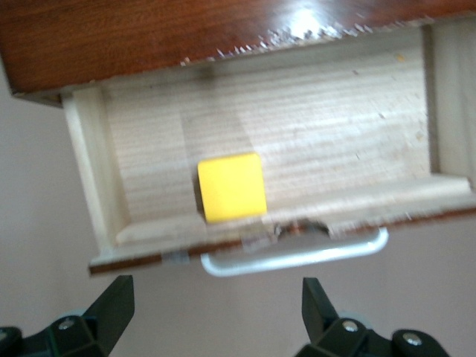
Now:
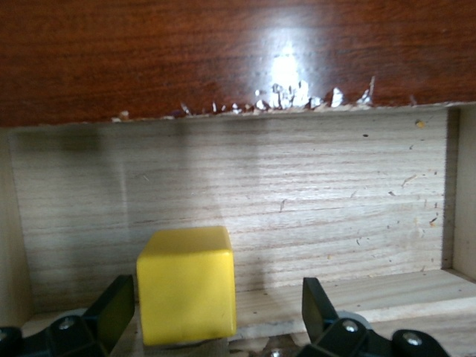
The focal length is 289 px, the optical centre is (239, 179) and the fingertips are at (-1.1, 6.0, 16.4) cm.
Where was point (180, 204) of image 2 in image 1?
[221, 138]
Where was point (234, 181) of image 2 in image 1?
[258, 118]
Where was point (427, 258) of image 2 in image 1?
[417, 165]
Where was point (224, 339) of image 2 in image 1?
[259, 218]
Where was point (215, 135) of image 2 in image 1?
[241, 85]
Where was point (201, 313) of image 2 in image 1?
[242, 197]
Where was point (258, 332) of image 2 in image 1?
[283, 214]
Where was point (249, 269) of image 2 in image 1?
[275, 184]
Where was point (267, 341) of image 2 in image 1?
[289, 219]
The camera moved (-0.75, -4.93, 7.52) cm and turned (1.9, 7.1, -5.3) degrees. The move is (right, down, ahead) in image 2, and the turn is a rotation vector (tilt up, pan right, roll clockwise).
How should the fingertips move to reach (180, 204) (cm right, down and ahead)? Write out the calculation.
In image 1: (221, 138)
Lens distortion: small
With the camera's turn undone = (221, 138) rotated by (-1.9, -7.1, 5.3) degrees = (188, 144)
Shift in y = 144 − 204 = -60 px
Pixels from centre = 144 − 179 = -35 px
Depth = (focal length × move down − pixels from centre × move ahead) / shift = (289 × (-4.93) − (-35) × 7.52) / (-60) = (-1424.77 − (-263.2)) / (-60) = -1161.57 / (-60) = 19.4 cm
Right of the camera = (x − centre x) × depth / focal length = (180 − 239) × 19.4 / 289 = -4.0 cm
Down from the camera = (y − centre y) × depth / focal length = (204 − 179) × 19.4 / 289 = 1.7 cm
From the fingertips = (right, down, depth) − fingertips = (-4.0, 1.7, 19.4) − (-1.1, 6.0, 16.4) = (-2.9, -4.3, 3.0) cm
Between the fingers? no
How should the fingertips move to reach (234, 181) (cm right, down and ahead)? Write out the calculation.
In image 1: (258, 118)
Lens distortion: small
With the camera's turn undone = (258, 118) rotated by (-1.9, -7.1, 5.3) degrees = (227, 128)
Shift in y = 128 − 181 = -53 px
Pixels from centre = 128 − 179 = -51 px
Depth = (focal length × move down − pixels from centre × move ahead) / shift = (289 × (-4.93) − (-51) × 7.52) / (-53) = (-1424.77 − (-383.52)) / (-53) = -1041.25 / (-53) = 19.6 cm
Right of the camera = (x − centre x) × depth / focal length = (234 − 239) × 19.6 / 289 = -0.3 cm
Down from the camera = (y − centre y) × depth / focal length = (181 − 179) × 19.6 / 289 = 0.1 cm
From the fingertips = (right, down, depth) − fingertips = (-0.3, 0.1, 19.6) − (-1.1, 6.0, 16.4) = (0.8, -5.9, 3.2) cm
Between the fingers? no
